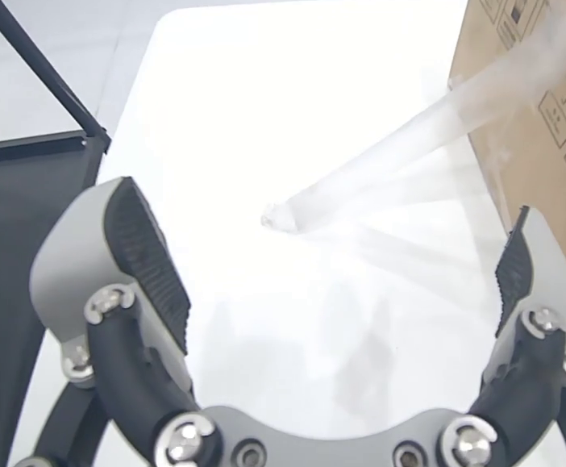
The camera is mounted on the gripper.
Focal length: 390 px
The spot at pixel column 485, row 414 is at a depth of 68 mm.
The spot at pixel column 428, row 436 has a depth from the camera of 62 mm.
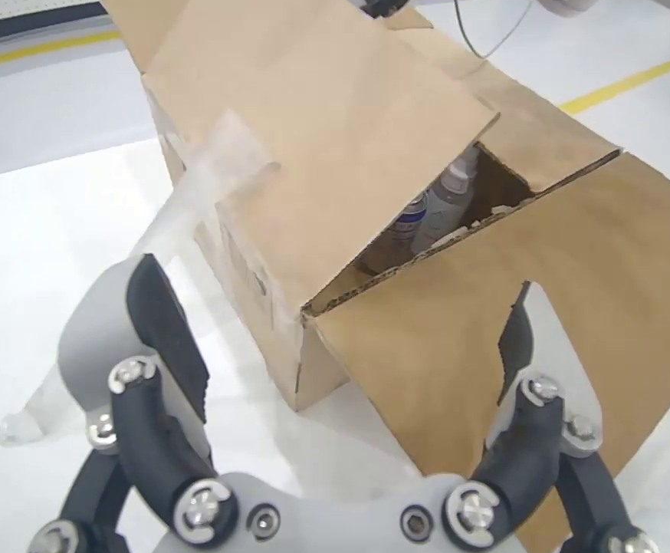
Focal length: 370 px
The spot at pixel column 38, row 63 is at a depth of 1557 mm.
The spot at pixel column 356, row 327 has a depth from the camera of 167 mm.
